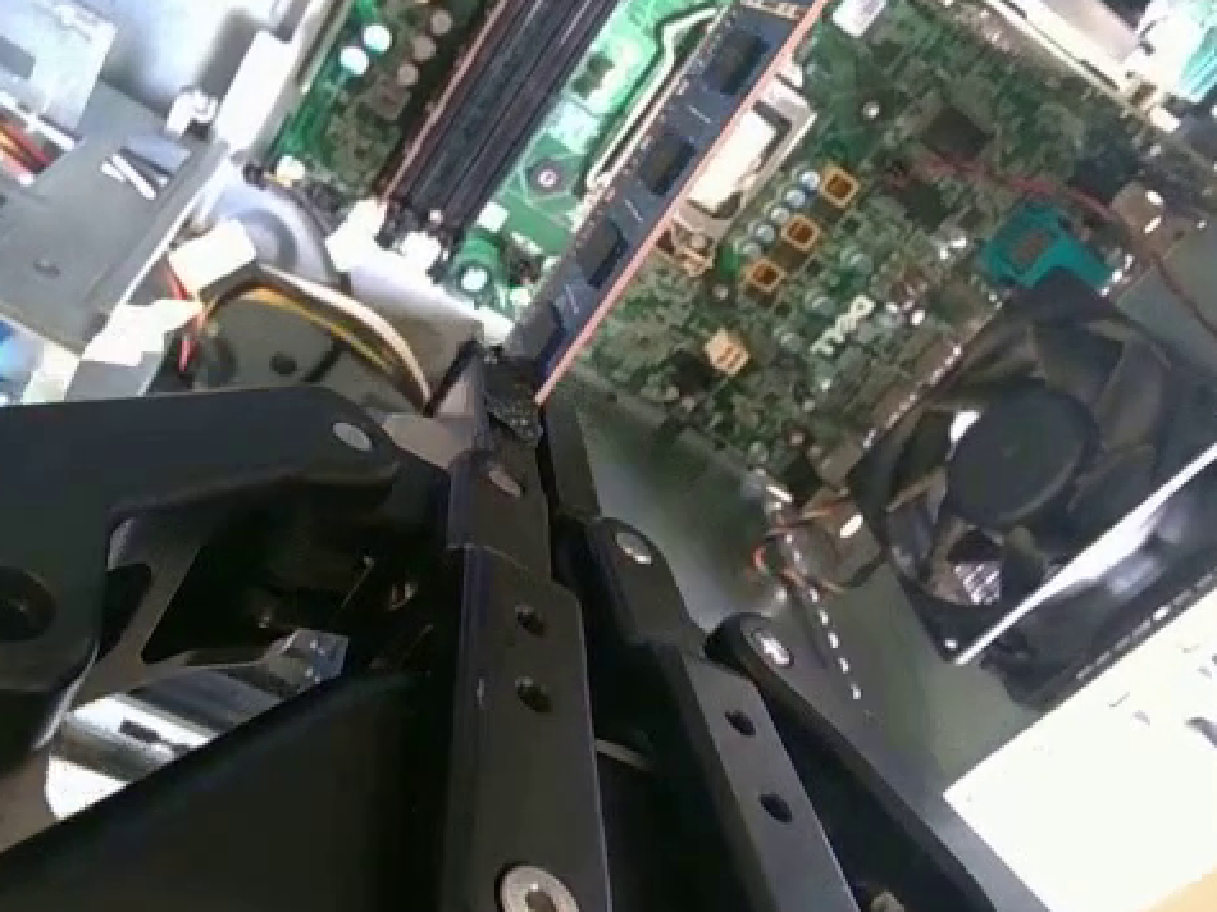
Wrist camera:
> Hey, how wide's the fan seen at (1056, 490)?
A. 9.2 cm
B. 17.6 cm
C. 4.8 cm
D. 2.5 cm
A
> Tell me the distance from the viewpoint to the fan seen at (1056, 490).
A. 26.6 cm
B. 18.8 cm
A
